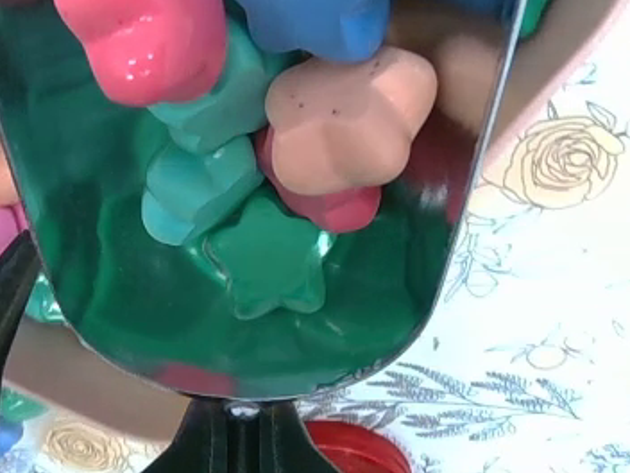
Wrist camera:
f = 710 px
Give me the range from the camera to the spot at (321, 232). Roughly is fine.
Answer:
12 cm
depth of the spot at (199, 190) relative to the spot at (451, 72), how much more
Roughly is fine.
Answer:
2 cm
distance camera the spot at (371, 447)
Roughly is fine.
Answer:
24 cm
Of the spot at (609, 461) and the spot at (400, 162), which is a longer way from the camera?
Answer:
the spot at (609, 461)
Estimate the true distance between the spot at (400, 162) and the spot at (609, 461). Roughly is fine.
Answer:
20 cm
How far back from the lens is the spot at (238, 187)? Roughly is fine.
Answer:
12 cm
